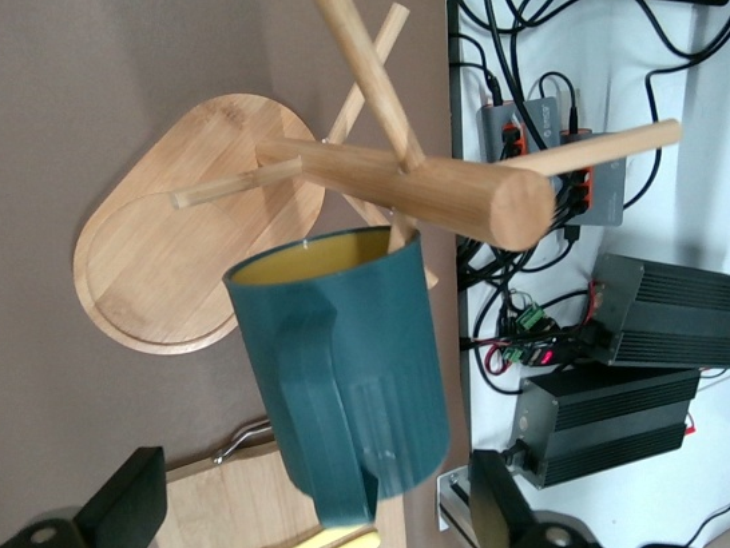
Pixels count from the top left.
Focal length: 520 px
the point at (x=451, y=495) observed depth: 22.5 in.
pixel of the cup: (x=338, y=358)
the point at (x=451, y=52) observed depth: 18.1 in.
